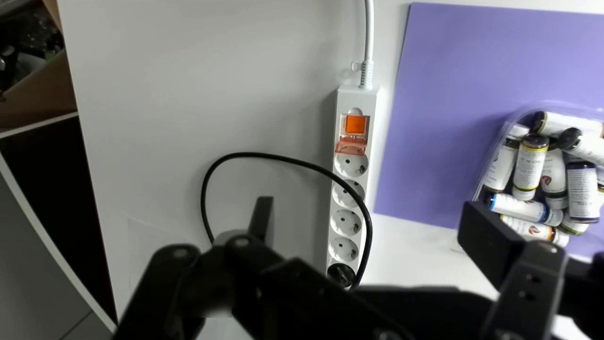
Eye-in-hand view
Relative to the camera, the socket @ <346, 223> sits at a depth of 461 millimeters.
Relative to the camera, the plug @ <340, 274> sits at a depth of 495 millimeters.
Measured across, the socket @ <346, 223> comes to 42 millimeters.
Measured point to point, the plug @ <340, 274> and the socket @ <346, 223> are 85 millimeters apart.
